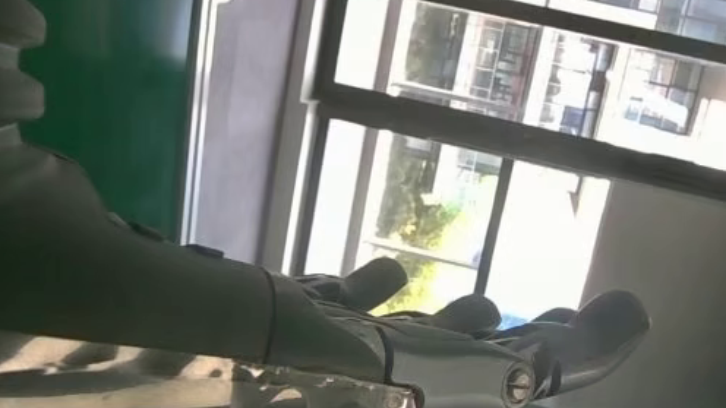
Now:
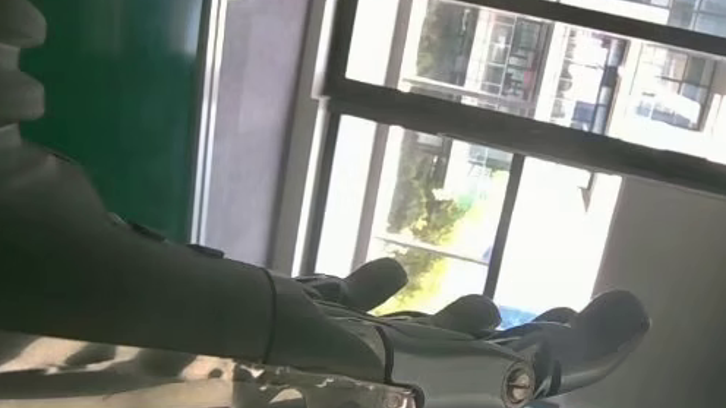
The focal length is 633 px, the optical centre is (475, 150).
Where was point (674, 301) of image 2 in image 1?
[662, 304]
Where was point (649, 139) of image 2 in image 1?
[637, 143]
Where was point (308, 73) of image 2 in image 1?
[296, 77]
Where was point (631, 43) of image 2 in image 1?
[619, 47]
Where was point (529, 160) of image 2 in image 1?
[518, 164]
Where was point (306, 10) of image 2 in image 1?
[295, 14]
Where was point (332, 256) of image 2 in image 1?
[321, 260]
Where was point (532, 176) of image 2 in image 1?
[520, 180]
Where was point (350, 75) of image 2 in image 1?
[339, 79]
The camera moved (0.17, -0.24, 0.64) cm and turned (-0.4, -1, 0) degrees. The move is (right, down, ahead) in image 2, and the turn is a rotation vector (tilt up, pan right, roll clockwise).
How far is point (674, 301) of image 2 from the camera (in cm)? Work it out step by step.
In image 1: (662, 304)
Lens distortion: small
Corrected for the turn = (662, 304) rotated by (0.4, 1, 0) degrees = (674, 300)
Parallax in y = 300 - 301 = -1 px, too small to triangulate
Estimated depth: about 285.2 cm
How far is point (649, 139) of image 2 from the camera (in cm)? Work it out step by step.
In image 1: (637, 143)
Lens distortion: small
Corrected for the turn = (637, 143) rotated by (0.4, 1, 0) degrees = (649, 139)
Parallax in x = 649 - 649 = 0 px, too small to triangulate
Estimated depth: about 293.1 cm
